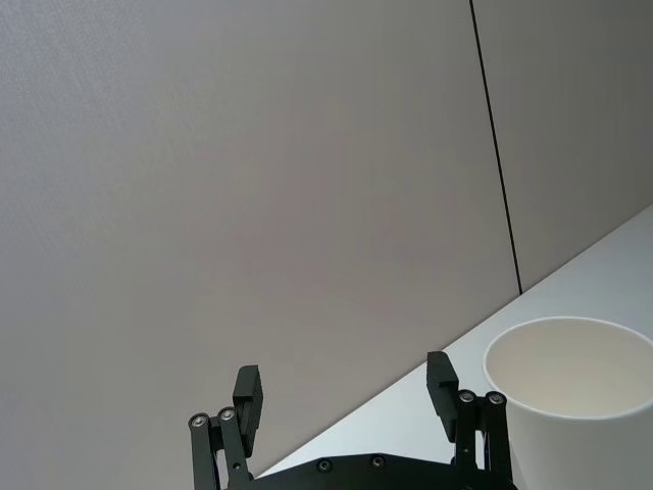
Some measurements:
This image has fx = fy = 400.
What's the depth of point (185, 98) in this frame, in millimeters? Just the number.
288
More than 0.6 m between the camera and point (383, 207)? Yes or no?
no
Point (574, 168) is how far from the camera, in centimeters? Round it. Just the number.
53
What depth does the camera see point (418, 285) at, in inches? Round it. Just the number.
17
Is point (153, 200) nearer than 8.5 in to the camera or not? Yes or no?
no
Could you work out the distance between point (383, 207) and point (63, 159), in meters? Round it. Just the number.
0.26
